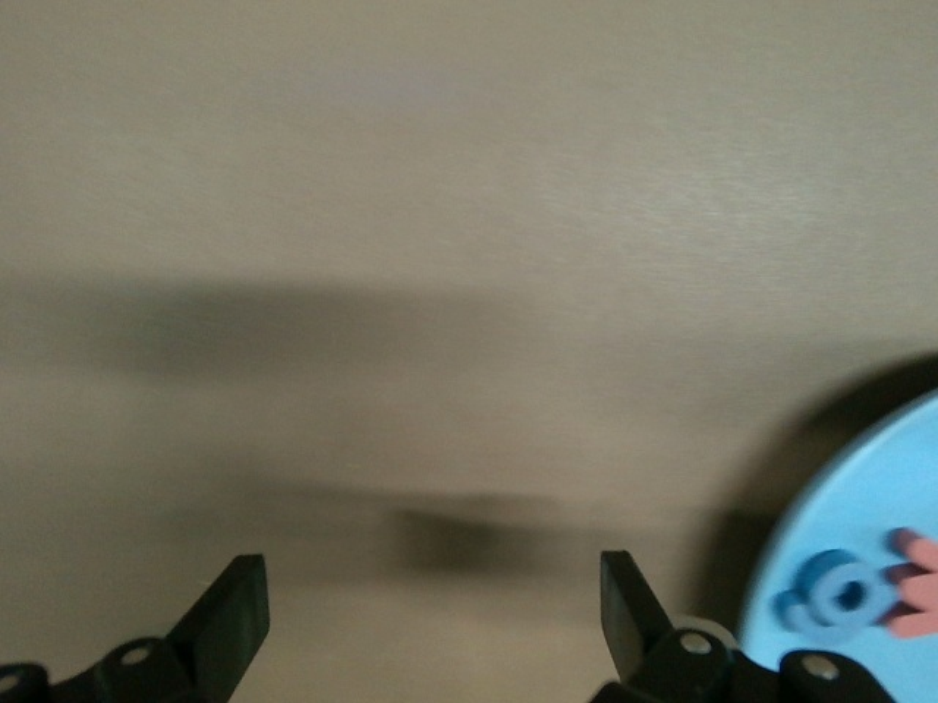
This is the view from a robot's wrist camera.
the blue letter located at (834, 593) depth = 19 cm
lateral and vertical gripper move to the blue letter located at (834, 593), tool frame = right by 13 cm and down by 2 cm
